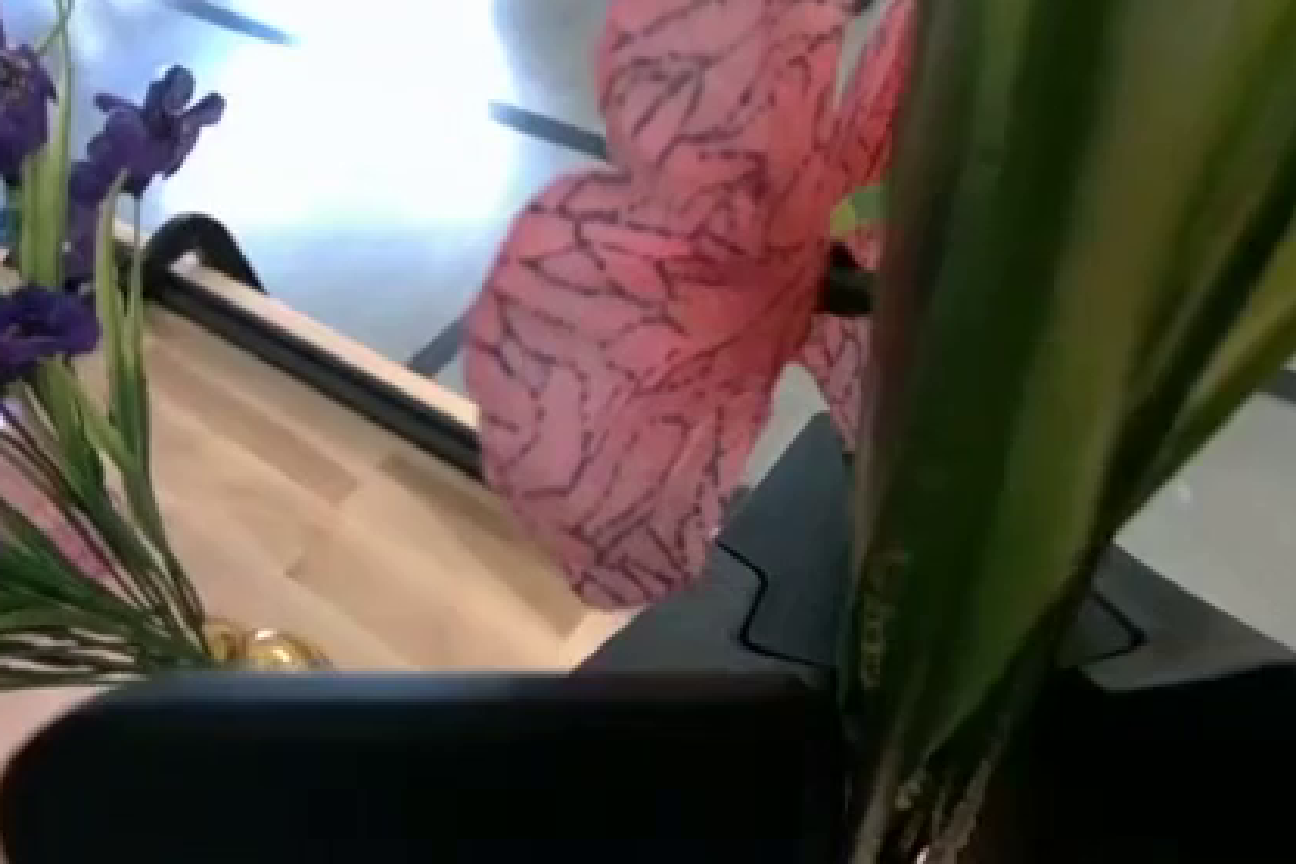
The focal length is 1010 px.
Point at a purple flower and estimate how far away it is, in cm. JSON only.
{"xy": [144, 138], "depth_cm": 26.9}
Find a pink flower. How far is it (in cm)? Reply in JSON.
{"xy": [641, 321], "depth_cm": 8.8}
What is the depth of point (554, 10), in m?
2.832
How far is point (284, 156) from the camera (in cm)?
244.0
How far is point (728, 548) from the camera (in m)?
0.074
